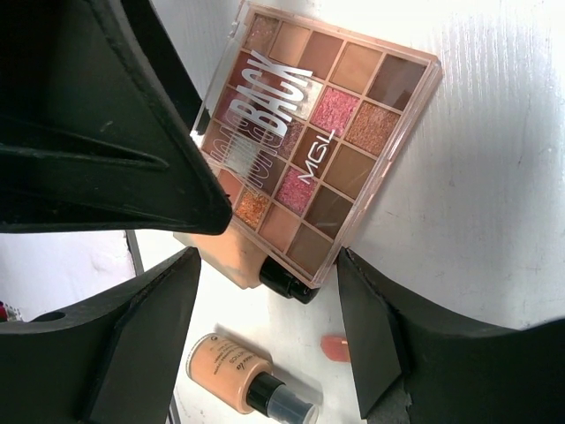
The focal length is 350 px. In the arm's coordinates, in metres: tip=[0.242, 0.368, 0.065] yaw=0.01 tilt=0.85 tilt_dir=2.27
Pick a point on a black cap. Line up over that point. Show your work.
Black cap: at (275, 277)
Going straight down, the gripper lands at: (283, 248)
Gap right in the picture ≈ -0.014 m
Gap up in the picture ≈ -0.024 m
Picture right, in the arm's axes = (cos(yaw), sin(yaw)) = (cos(0.01), sin(0.01)) = (1.000, 0.010)
Picture up, in the arm's axes = (-sin(yaw), cos(yaw)) = (-0.010, 1.000)
Move = gap right · picture right + gap up · picture up = -0.014 · (1.000, 0.010) + (-0.024) · (-0.010, 1.000) = (-0.014, -0.024) m
Goal = tip + move = (0.242, 0.368) + (-0.014, -0.024) = (0.228, 0.344) m
Length of the move = √((-0.014)² + (-0.024)²) = 0.028 m
Lined up before moving (within 0.02 m)? 0.028 ≥ 0.02, so no
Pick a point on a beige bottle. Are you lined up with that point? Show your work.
Beige bottle: at (230, 371)
Going straight down, the gripper lands at: (283, 248)
Gap right in the picture ≈ -0.052 m
Gap up in the picture ≈ -0.102 m
Picture right, in the arm's axes = (cos(yaw), sin(yaw)) = (cos(0.01), sin(0.01)) = (1.000, 0.010)
Picture up, in the arm's axes = (-sin(yaw), cos(yaw)) = (-0.010, 1.000)
Move = gap right · picture right + gap up · picture up = -0.052 · (1.000, 0.010) + (-0.102) · (-0.010, 1.000) = (-0.051, -0.103) m
Goal = tip + move = (0.242, 0.368) + (-0.051, -0.103) = (0.191, 0.265) m
Length of the move = √((-0.051)² + (-0.103)²) = 0.115 m
Lined up (within 0.02 m)? 0.115 ≥ 0.02, so no
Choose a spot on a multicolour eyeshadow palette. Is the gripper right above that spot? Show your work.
Multicolour eyeshadow palette: at (316, 103)
Going straight down, the gripper lands at: (283, 248)
Gap right in the picture ≈ 0.006 m
Gap up in the picture ≈ 0.063 m
Picture right, in the arm's axes = (cos(yaw), sin(yaw)) = (cos(0.01), sin(0.01)) = (1.000, 0.010)
Picture up, in the arm's axes = (-sin(yaw), cos(yaw)) = (-0.010, 1.000)
Move = gap right · picture right + gap up · picture up = 0.006 · (1.000, 0.010) + 0.063 · (-0.010, 1.000) = (0.005, 0.063) m
Goal = tip + move = (0.242, 0.368) + (0.005, 0.063) = (0.247, 0.431) m
Length of the move = √(0.005² + 0.063²) = 0.063 m
Lined up (within 0.02 m)? 0.063 ≥ 0.02, so no
